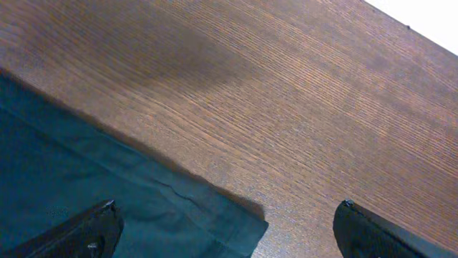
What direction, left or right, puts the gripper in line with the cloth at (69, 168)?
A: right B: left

B: left

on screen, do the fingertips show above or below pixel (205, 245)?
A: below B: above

B: above

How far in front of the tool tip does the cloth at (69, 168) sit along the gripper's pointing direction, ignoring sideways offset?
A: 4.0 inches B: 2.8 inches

A: 4.0 inches

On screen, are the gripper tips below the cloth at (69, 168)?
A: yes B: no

A: yes

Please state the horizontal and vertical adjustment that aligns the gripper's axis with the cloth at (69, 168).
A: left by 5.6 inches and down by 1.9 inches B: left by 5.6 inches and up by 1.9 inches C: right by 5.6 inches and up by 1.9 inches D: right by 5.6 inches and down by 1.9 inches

A: left by 5.6 inches and down by 1.9 inches

